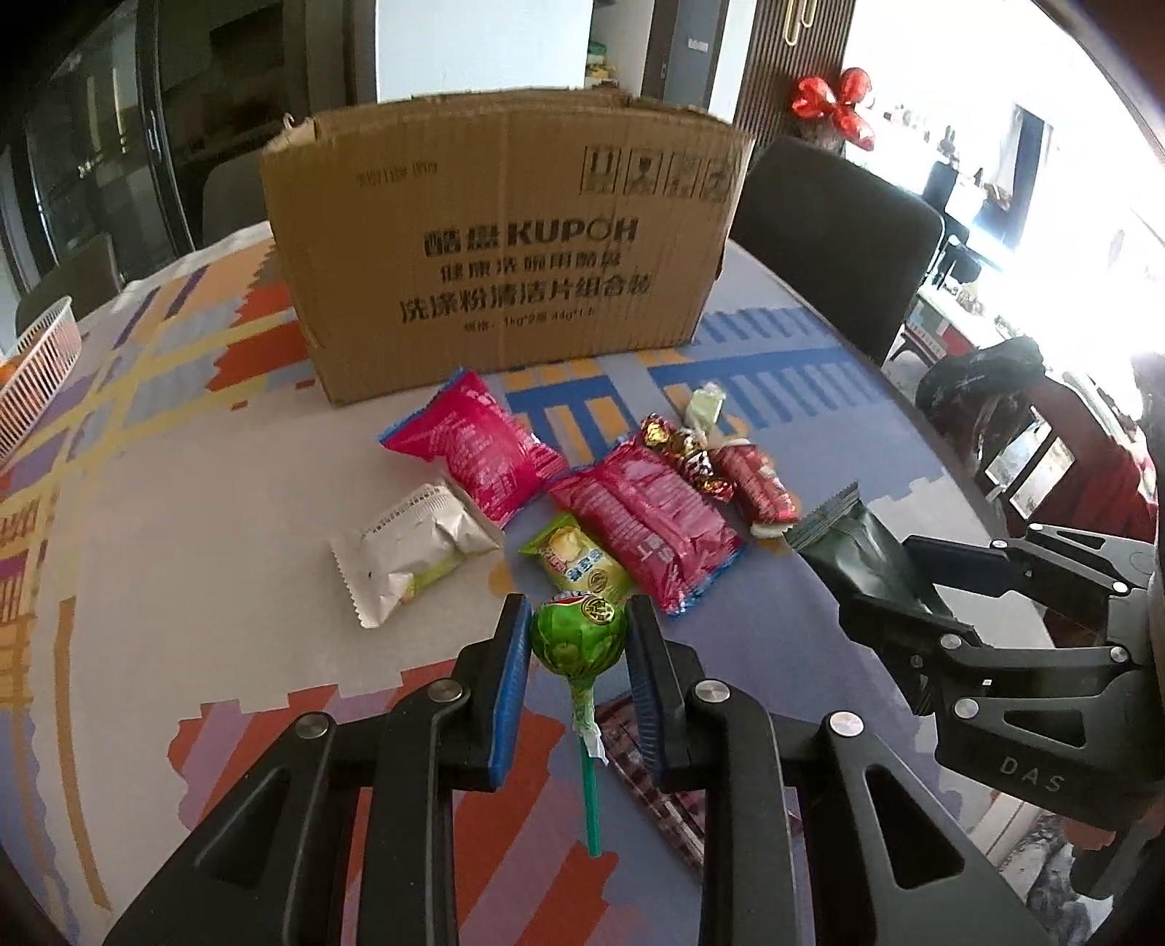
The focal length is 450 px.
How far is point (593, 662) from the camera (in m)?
0.107
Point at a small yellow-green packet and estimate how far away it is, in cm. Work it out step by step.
Pixel: (576, 563)
Edge pixels: (557, 587), (599, 546)
Span in the image = sqrt((599 - 557)^2 + (587 - 546)^2) = 59 px
Actual span ≈ 2.3 cm
Depth = focal length * actual span / span in the image = 450 * 2.3 / 59 = 17.5 cm
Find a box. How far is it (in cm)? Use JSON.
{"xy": [491, 231], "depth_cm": 17.2}
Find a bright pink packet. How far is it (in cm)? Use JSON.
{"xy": [495, 458], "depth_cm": 18.0}
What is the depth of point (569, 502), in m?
0.190
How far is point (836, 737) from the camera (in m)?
0.061
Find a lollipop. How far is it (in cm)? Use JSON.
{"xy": [580, 632], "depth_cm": 10.7}
